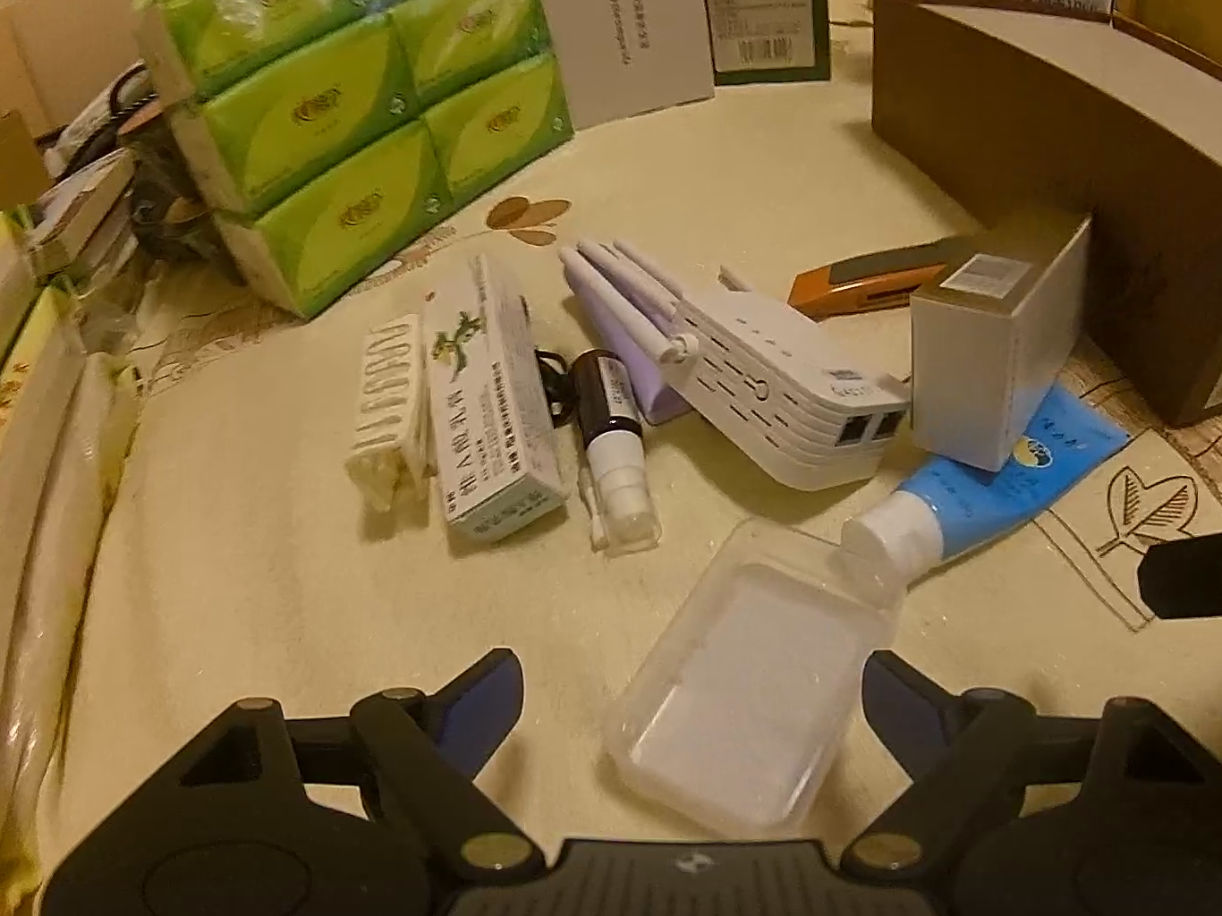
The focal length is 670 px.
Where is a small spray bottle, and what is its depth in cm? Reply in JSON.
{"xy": [614, 472], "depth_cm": 23.5}
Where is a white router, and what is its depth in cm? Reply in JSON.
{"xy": [753, 363], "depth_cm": 21.4}
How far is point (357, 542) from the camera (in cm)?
25.0
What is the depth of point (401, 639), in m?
0.220
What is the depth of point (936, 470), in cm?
21.4
